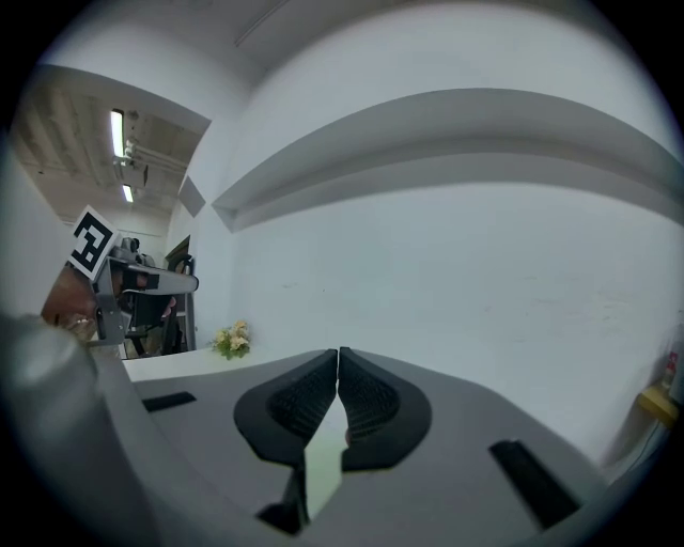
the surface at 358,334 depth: 437 mm
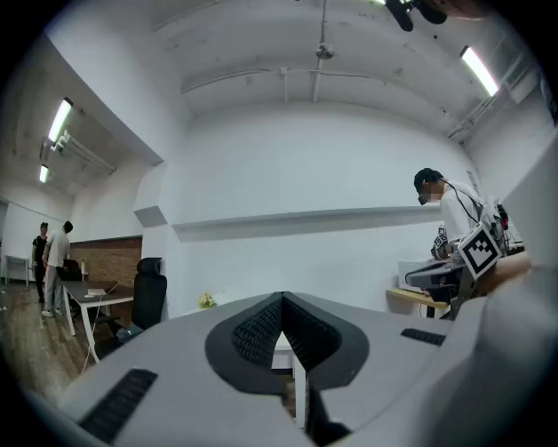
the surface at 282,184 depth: 1130 mm
